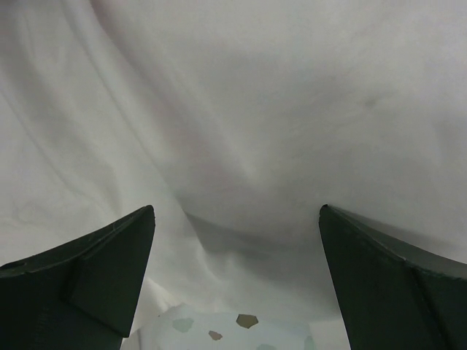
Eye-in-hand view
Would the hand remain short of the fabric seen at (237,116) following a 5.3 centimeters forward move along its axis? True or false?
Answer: False.
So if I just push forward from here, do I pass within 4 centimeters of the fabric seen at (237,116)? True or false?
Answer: True.
